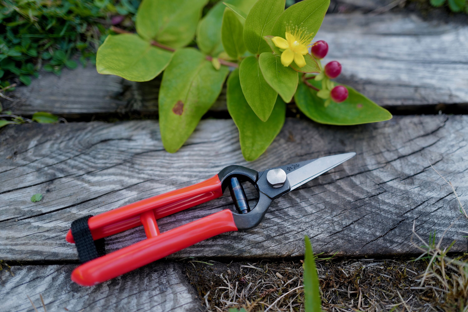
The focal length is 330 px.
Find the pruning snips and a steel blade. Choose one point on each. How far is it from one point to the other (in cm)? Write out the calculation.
Pruning snips: pixel (186, 232), depth ≈ 18.4 cm
Steel blade: pixel (315, 169), depth ≈ 21.5 cm
Gap in the image plane ≈ 8.7 cm
Depth gap = 21.5 − 18.4 = 3.1 cm
Distance = √(gap in the image plane² + depth gap²) = √(8.7² + 3.1²) = 9.2 cm
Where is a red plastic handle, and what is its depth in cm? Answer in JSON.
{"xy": [153, 248], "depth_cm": 17.8}
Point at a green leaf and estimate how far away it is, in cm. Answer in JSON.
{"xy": [186, 95], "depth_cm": 23.2}
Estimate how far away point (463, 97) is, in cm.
26.1
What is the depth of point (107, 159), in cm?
23.5
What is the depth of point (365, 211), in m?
0.223
